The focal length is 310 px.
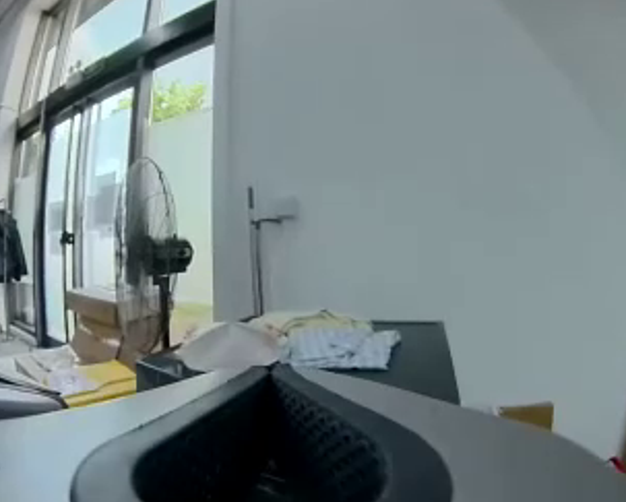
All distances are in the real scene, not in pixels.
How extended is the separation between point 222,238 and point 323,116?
662 millimetres

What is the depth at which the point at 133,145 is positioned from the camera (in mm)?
1810

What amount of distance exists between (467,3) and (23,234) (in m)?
3.96

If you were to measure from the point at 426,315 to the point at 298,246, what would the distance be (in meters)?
0.53

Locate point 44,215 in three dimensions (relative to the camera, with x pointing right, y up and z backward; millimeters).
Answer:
(-2461, 258, -2285)

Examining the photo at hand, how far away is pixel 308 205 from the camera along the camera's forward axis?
1189 mm

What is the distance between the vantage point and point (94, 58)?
6.637 feet

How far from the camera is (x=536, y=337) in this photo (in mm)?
964

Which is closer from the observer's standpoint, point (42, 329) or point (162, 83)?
point (162, 83)

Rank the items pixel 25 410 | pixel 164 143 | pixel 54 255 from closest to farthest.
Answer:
pixel 25 410, pixel 164 143, pixel 54 255

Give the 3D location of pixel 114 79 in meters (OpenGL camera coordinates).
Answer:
(-1.507, 1.284, -1.886)

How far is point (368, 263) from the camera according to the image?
113.0 centimetres

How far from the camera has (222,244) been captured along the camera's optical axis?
4.295 ft

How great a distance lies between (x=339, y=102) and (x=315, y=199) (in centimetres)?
39.4

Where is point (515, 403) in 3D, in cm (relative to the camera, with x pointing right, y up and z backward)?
(72.2, -55.7, -99.5)

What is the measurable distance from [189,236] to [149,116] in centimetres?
92.4

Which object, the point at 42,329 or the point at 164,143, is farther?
the point at 42,329

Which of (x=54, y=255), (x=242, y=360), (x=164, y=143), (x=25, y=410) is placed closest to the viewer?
(x=25, y=410)

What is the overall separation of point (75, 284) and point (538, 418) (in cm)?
288.1

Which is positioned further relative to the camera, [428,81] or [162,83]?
[162,83]

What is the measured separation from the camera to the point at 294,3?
1158mm

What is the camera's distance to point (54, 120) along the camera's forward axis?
7.358ft

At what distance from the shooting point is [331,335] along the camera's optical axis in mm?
672
